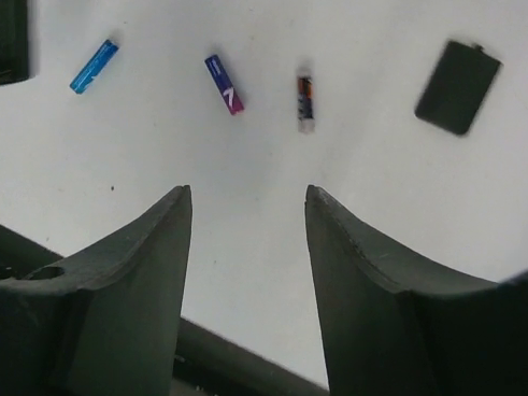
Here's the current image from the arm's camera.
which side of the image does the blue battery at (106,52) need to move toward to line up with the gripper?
Right
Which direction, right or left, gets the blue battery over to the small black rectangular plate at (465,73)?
Right
